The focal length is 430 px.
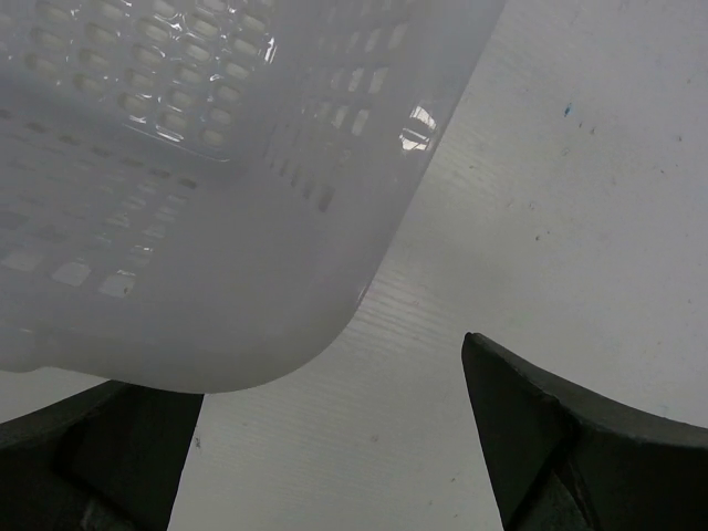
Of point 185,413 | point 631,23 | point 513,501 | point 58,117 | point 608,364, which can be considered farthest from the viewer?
point 608,364

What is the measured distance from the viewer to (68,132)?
0.544 ft

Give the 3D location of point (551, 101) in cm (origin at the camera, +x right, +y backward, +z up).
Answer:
(9.0, -20.2, 7.9)

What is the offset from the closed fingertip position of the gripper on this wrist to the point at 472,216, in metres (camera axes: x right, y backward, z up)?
(0.064, -0.066, 0.051)

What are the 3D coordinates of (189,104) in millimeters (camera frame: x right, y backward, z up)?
(-70, -175, 67)

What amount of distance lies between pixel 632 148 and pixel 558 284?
79 millimetres

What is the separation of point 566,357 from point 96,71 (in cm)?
27.4

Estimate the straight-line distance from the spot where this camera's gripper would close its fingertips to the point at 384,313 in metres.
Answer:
0.08

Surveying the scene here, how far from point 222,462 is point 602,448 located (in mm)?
216

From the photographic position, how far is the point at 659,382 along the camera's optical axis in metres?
0.28

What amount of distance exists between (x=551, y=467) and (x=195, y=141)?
0.17 m

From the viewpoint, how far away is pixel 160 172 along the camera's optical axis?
174 mm

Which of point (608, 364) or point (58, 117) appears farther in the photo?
point (608, 364)

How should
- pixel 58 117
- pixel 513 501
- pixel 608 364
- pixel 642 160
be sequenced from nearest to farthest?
pixel 513 501, pixel 58 117, pixel 642 160, pixel 608 364

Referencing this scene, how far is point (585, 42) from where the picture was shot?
0.644ft

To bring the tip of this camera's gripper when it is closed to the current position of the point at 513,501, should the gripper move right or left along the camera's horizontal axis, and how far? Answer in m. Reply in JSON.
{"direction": "right", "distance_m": 0.046}

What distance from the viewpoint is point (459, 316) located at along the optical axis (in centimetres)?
23.2

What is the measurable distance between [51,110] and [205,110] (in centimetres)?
5.7

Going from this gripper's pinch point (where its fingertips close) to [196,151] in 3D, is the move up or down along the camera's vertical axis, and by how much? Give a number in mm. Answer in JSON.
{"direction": "up", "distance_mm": 74}

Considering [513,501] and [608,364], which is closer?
[513,501]

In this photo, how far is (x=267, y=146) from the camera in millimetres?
184

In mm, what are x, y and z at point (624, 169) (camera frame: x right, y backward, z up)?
(137, -221, 51)

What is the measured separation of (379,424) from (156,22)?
219 millimetres

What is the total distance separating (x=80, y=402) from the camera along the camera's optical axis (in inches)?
3.51

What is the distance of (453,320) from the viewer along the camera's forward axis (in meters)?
0.23

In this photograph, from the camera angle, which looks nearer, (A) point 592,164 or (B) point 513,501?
(B) point 513,501

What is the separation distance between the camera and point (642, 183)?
0.23 metres
